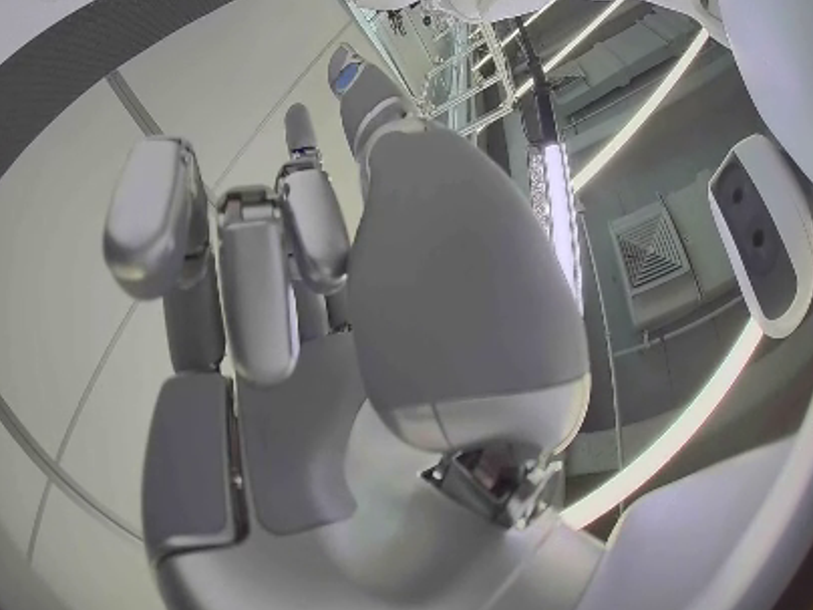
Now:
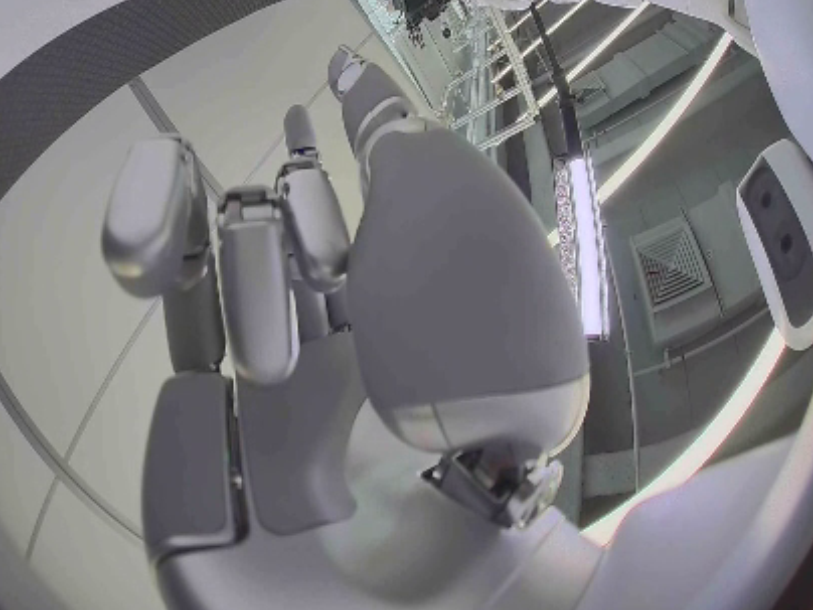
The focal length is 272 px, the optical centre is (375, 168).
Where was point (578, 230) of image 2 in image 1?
[552, 213]
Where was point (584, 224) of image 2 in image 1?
[558, 207]
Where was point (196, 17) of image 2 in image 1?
[170, 9]
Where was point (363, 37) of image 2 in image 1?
[342, 25]
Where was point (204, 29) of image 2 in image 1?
[178, 21]
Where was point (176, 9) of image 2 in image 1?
[150, 2]
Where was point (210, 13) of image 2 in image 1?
[184, 5]
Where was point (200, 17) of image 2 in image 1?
[174, 9]
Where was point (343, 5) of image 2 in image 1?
out of view
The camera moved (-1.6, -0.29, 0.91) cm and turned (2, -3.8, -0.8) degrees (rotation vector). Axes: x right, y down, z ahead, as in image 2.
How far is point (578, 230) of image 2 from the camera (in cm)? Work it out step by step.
Match in image 1: (552, 213)
Lens distortion: too large to triangulate
Depth by eye ≈ 53.6 cm
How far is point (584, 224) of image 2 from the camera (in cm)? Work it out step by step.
Match in image 1: (558, 207)
Lens distortion: too large to triangulate
Depth by eye ≈ 53.0 cm
